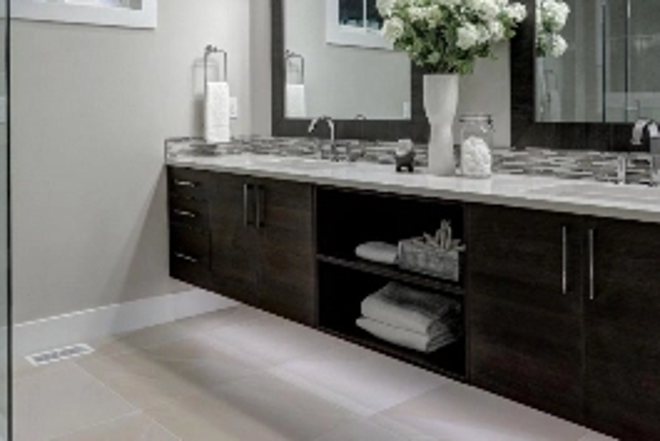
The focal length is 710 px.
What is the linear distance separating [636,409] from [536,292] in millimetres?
368

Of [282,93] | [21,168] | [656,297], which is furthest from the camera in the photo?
[282,93]

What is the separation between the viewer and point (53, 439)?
2483mm

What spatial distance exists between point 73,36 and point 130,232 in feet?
3.34

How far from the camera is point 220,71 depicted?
12.5 feet

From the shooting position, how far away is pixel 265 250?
3043 millimetres

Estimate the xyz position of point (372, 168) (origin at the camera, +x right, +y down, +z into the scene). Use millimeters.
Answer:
(176, -235, 3075)

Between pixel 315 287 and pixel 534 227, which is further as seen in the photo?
pixel 315 287

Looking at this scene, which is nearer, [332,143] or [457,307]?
[457,307]

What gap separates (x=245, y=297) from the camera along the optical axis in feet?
10.5

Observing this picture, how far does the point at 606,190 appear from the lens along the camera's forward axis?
2.29m

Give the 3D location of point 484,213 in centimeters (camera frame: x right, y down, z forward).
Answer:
(46, -3, 220)

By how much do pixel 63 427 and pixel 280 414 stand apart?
76cm

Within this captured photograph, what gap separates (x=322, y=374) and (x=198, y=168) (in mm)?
1121

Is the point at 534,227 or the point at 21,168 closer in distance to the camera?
the point at 534,227

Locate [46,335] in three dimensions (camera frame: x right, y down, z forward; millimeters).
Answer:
(-1318, 516, 3333)

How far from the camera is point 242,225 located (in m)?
3.16

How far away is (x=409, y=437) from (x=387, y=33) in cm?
147

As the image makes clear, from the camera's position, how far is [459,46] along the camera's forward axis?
2.61 meters

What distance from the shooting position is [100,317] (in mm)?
3517

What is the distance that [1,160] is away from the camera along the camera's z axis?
2.04m

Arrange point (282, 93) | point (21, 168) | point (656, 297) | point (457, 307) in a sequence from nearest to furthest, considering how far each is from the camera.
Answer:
point (656, 297) < point (457, 307) < point (21, 168) < point (282, 93)

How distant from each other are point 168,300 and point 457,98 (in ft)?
6.15
